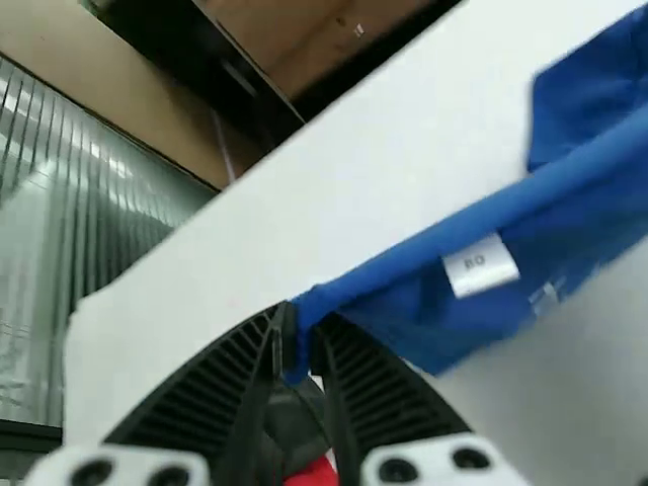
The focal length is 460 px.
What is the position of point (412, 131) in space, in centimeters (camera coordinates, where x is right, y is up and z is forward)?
(9.4, 11.9, 48.7)

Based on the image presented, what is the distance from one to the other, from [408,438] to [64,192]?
1178 mm

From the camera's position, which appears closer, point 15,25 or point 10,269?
point 10,269

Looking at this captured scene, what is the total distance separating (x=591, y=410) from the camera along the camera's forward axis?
29.9 centimetres

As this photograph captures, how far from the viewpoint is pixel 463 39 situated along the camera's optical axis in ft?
1.644

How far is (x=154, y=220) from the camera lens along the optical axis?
1376 millimetres

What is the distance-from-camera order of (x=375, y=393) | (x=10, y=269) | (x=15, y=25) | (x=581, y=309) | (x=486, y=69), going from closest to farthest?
(x=375, y=393) → (x=581, y=309) → (x=486, y=69) → (x=10, y=269) → (x=15, y=25)

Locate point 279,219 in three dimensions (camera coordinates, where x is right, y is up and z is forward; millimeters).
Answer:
(-52, 28, 543)

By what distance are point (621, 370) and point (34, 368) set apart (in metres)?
0.817

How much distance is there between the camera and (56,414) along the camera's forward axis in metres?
0.710

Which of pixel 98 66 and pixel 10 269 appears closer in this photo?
pixel 10 269

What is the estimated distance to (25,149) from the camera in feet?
3.415

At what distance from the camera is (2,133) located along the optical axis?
99.6 cm

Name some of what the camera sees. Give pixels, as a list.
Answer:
- white label [481, 264]

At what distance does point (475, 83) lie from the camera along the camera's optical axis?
46.8cm

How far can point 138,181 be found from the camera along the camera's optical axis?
1405 millimetres

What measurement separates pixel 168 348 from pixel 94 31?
1.497 metres

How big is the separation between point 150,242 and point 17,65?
55.2 cm
